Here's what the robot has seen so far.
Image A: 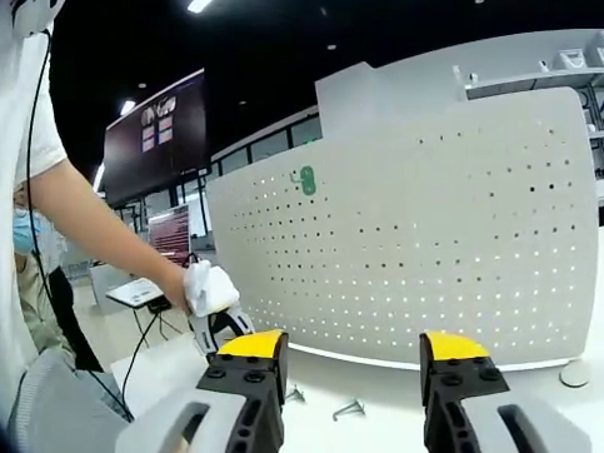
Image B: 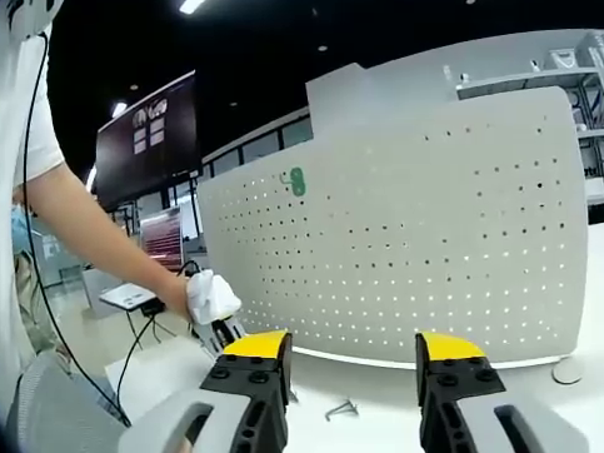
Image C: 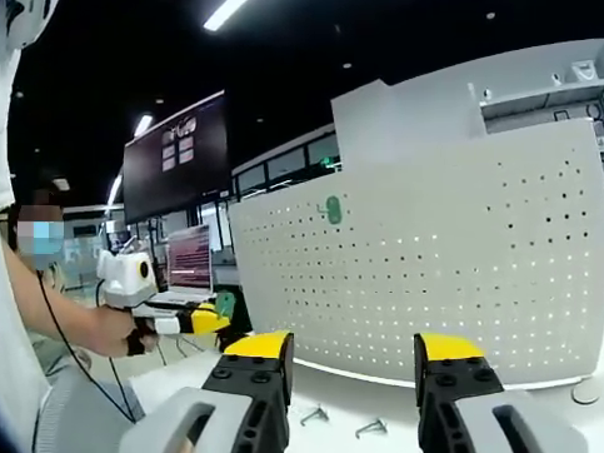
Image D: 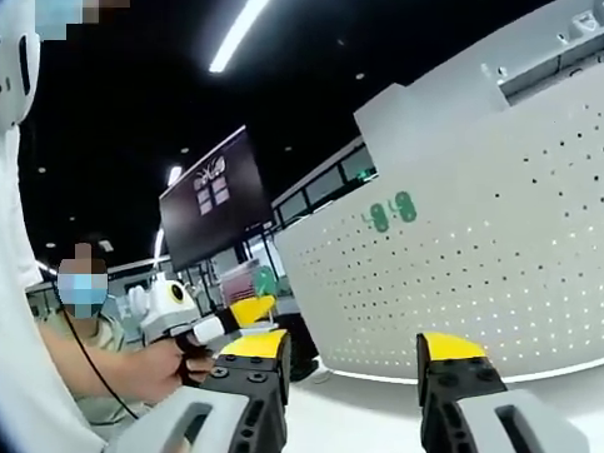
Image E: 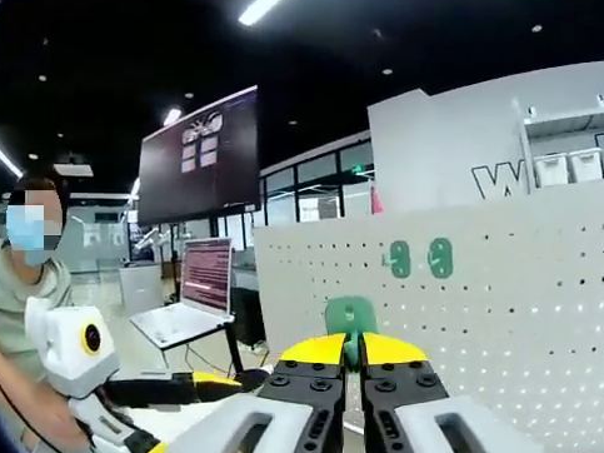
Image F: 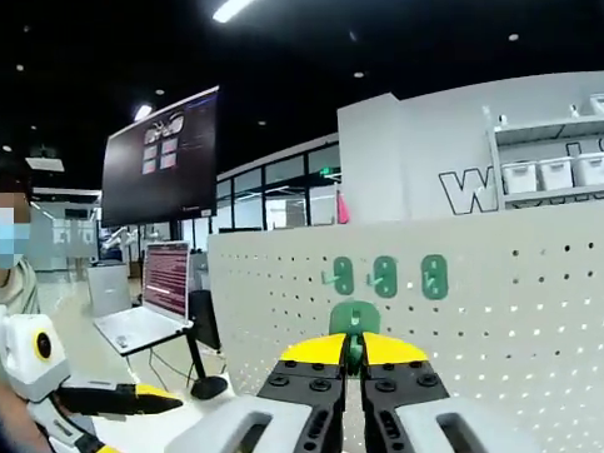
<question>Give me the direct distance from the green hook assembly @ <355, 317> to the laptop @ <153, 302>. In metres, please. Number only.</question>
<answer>0.92</answer>
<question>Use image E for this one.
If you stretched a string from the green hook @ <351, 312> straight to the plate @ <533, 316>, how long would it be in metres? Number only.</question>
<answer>0.21</answer>
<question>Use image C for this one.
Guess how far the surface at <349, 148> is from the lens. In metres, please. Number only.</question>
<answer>3.04</answer>
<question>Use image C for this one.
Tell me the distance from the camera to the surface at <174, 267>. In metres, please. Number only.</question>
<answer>1.01</answer>
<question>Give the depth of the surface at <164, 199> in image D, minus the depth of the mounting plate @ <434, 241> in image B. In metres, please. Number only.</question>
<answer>0.78</answer>
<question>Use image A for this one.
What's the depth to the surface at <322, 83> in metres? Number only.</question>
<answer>2.99</answer>
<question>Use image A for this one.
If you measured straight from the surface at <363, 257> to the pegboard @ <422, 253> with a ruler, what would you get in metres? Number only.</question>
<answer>0.09</answer>
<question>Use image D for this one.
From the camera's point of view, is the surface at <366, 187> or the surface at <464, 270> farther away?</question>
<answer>surface at <366, 187></answer>
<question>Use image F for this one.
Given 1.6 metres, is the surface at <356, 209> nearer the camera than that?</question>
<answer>Nope.</answer>
